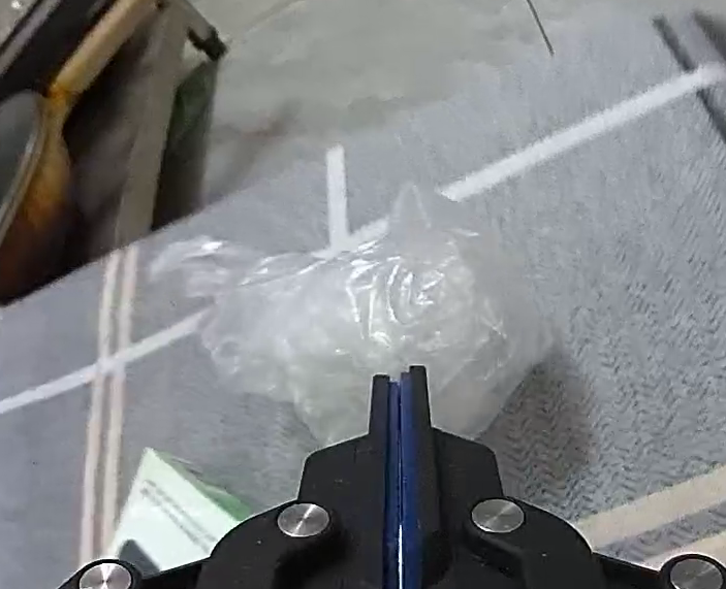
(1) camera to the spot at 595,105 distance pls
[m] A rough figure will do. Just the number.
Solution: 0.19
(2) Which is further into the scene, the spot at 354,116 or the spot at 19,157?
Solution: spot at 354,116
(3) Find the distance between the spot at 82,34 and the camera. [m] A rough figure will do. Just the number.
Solution: 0.63
(4) Estimate how far from the lens the spot at 330,190 is. [m] A rough figure will do. Just the number.
Solution: 0.24
